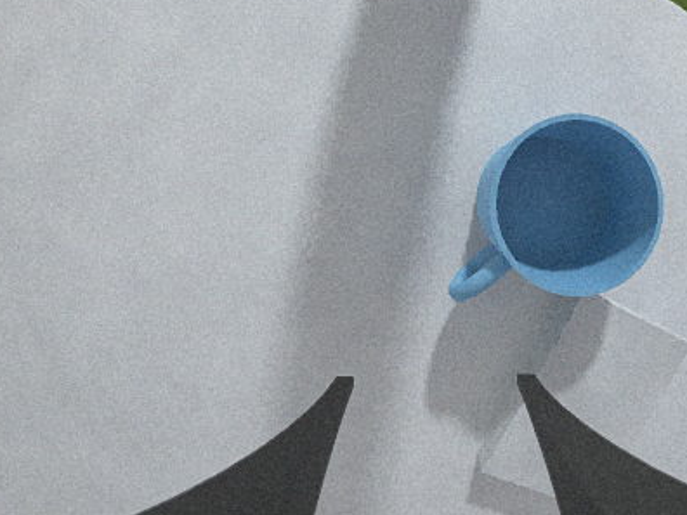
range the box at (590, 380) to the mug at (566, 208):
11.1 centimeters
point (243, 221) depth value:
31.7 centimeters
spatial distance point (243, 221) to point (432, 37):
17.4 centimeters
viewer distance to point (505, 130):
27.4 centimeters
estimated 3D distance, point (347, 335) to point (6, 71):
41.2 centimeters
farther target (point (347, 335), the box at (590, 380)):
Point (347, 335)
